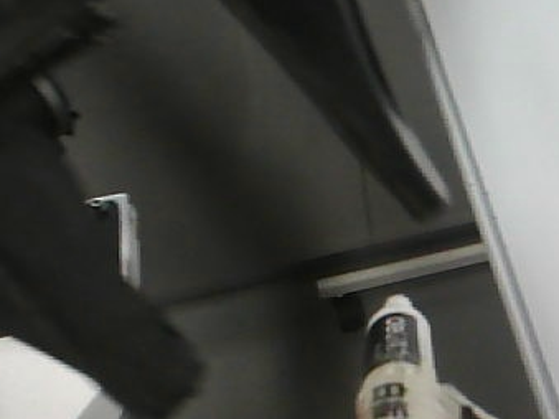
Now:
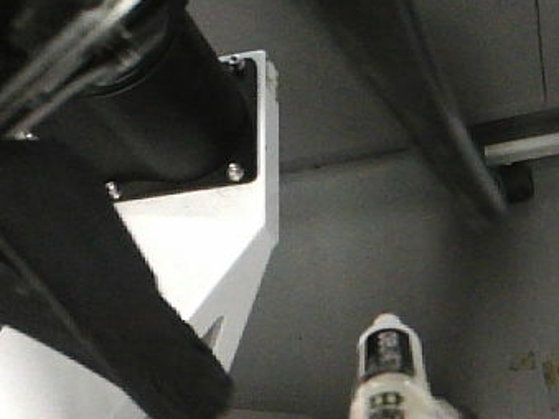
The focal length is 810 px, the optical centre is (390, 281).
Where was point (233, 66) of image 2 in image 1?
[95, 209]
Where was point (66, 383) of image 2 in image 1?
out of view
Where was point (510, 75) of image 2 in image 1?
[338, 214]
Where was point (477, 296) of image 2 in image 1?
out of view
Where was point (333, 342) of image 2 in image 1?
out of view
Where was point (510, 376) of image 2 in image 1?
out of view
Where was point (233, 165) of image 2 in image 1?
hidden
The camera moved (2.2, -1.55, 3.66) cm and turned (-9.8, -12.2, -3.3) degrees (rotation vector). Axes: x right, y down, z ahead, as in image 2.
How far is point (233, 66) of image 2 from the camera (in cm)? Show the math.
In image 1: (95, 209)
Lens distortion: small
Corrected for the turn = (95, 209) rotated by (9.8, 12.2, 3.3) degrees = (282, 61)
Disparity in x = 282 - 233 = 49 px
Pixels from centre = 282 - 390 = -108 px
Depth = (focal length * move right - pixels from centre * move ahead) / disparity = (810 * 2.2 - (-108) * 3.66) / 49 = (1782 - (-395.28)) / 49 = 2177.28 / 49 = 44.4 cm
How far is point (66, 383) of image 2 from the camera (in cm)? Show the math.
In image 1: out of view, so can't triangulate
Estimated depth: about 48.6 cm
